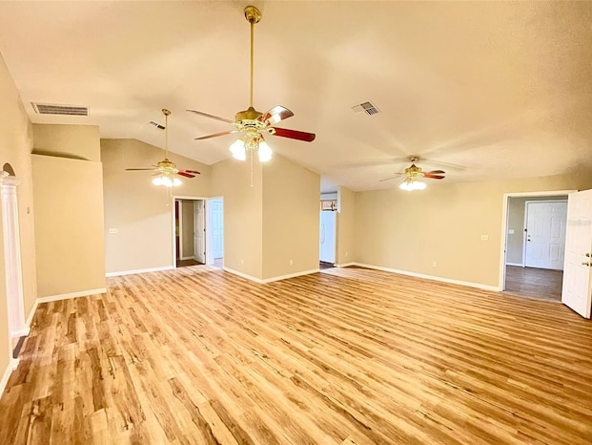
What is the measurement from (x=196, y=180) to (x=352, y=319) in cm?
610

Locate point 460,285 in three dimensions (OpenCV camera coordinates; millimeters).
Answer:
(3873, 1467, 6138)

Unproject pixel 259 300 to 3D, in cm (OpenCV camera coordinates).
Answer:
(-67, 146, 494)

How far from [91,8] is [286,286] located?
5.12 m

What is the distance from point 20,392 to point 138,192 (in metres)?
5.50

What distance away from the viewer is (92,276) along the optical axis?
5234 millimetres

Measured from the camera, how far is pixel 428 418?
6.77 feet

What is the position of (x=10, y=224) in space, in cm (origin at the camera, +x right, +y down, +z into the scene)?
(-346, 3, 322)

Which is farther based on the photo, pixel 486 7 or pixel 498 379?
pixel 498 379

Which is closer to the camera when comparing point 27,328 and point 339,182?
point 27,328

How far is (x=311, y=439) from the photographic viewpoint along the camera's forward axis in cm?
186

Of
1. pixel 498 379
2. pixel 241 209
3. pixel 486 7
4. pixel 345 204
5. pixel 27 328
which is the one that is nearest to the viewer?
pixel 486 7

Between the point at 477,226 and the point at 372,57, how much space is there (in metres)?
5.02

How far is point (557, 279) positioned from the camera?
6661 mm

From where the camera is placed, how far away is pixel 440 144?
4.36 meters

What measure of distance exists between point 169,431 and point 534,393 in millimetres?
3101

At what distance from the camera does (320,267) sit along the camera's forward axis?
26.1ft

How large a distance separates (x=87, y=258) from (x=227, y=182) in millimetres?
3536

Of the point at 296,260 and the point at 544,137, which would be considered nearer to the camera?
the point at 544,137

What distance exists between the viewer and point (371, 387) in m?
2.45

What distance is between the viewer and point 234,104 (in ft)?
13.3

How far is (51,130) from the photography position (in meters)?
4.92

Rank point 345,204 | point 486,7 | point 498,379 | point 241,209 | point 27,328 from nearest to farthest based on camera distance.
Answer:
1. point 486,7
2. point 498,379
3. point 27,328
4. point 241,209
5. point 345,204
